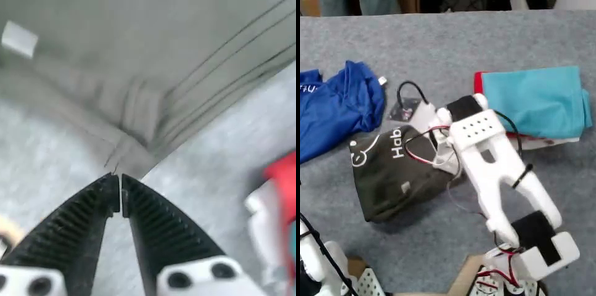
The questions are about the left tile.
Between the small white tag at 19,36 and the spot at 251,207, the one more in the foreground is the small white tag at 19,36.
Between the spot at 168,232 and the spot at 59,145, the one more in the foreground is the spot at 168,232.
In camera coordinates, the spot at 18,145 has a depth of 18.7 cm.
